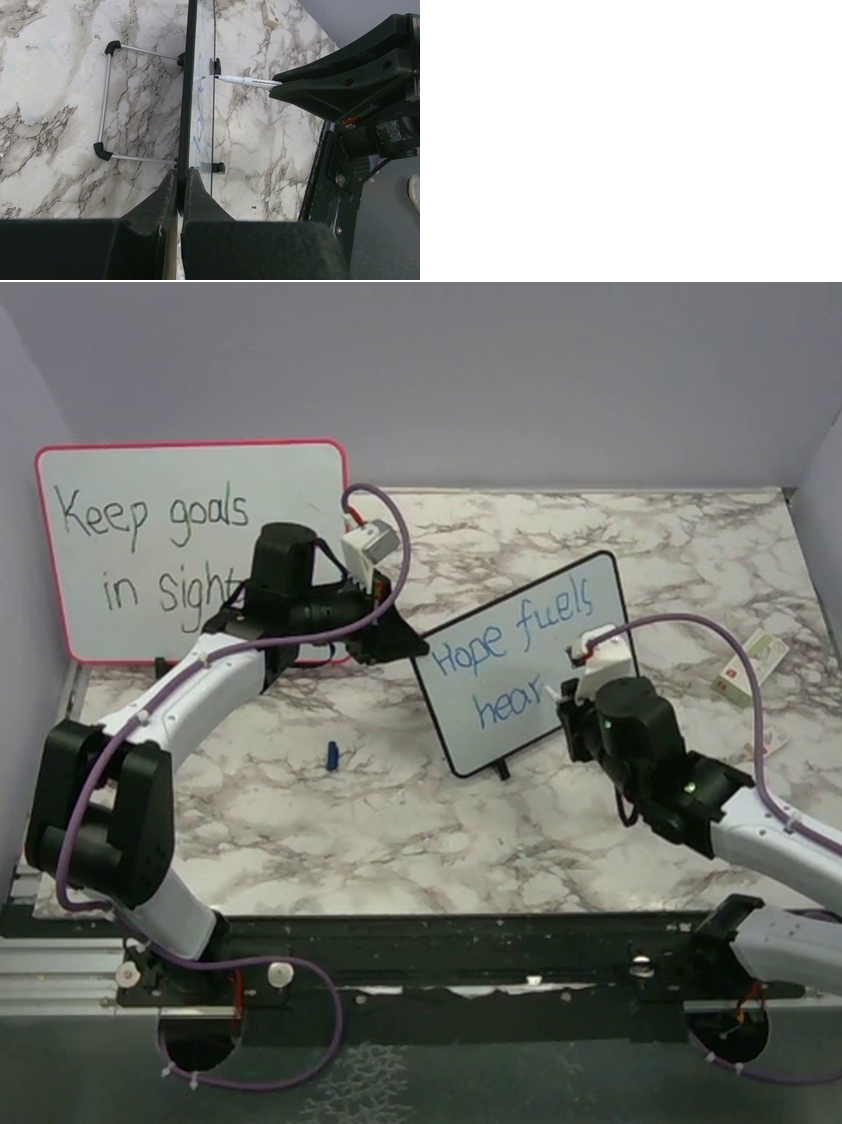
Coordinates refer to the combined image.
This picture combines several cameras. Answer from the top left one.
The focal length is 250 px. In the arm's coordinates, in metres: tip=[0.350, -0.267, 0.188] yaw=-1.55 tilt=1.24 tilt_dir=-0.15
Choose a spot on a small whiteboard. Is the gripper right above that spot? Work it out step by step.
Small whiteboard: at (186, 105)
Where the gripper would land: (121, 202)
Offset right in the picture ~ -0.007 m, ignoring height (the point only appears right of the landing spot because of the viewpoint)
Offset up in the picture ~ 0.035 m
Picture right, in the arm's axes = (cos(yaw), sin(yaw)) = (cos(-1.55), sin(-1.55)) = (0.021, -1.000)
Picture up, in the arm's axes = (-sin(yaw), cos(yaw)) = (1.000, 0.021)
Move = offset right * picture right + offset up * picture up = -0.007 * (0.021, -1.000) + 0.035 * (1.000, 0.021) = (0.035, 0.008) m
Target = tip + move = (0.350, -0.267) + (0.035, 0.008) = (0.385, -0.259) m
Distance to move = sqrt(0.035**2 + 0.008**2) = 0.036 m
Lined up (within 0.02 m)? 0.036 >= 0.02, so no
